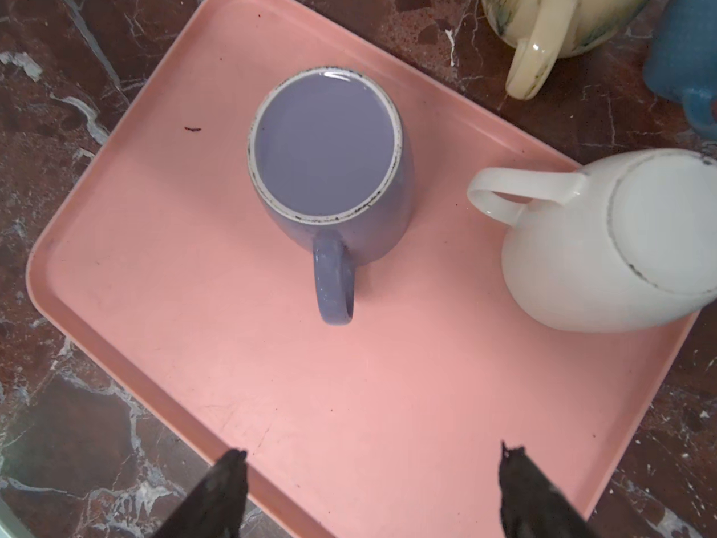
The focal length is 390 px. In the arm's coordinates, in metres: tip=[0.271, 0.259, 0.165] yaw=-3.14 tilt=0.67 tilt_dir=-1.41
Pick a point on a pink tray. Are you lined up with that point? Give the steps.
Pink tray: at (373, 412)
Where the gripper would land if lowered vertically: (394, 382)
Error right in the image ≈ -0.013 m
Error up in the image ≈ -0.016 m
Image right, in the arm's axes = (cos(yaw), sin(yaw)) = (cos(-3.14), sin(-3.14)) = (-1.000, -0.002)
Image up, in the arm's axes = (-sin(yaw), cos(yaw)) = (0.002, -1.000)
Move = error right × image right + error up × image up = -0.013 × (-1.000, -0.002) + (-0.016) × (0.002, -1.000) = (0.013, 0.016) m
Target = tip + move = (0.271, 0.259) + (0.013, 0.016) = (0.284, 0.275) m
Distance to move = √(0.013² + 0.016²) = 0.021 m
Lined up (within 0.02 m)? 0.021 ≥ 0.02, so no
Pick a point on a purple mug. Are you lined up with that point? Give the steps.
Purple mug: at (331, 160)
Where the gripper would land if lowered vertically: (394, 382)
Error right in the image ≈ -0.023 m
Error up in the image ≈ 0.103 m
Image right, in the arm's axes = (cos(yaw), sin(yaw)) = (cos(-3.14), sin(-3.14)) = (-1.000, -0.002)
Image up, in the arm's axes = (-sin(yaw), cos(yaw)) = (0.002, -1.000)
Move = error right × image right + error up × image up = -0.023 × (-1.000, -0.002) + 0.103 × (0.002, -1.000) = (0.023, -0.103) m
Target = tip + move = (0.271, 0.259) + (0.023, -0.103) = (0.294, 0.156) m
Distance to move = √(0.023² + (-0.103)²) = 0.106 m
Lined up (within 0.02 m)? 0.106 ≥ 0.02, so no
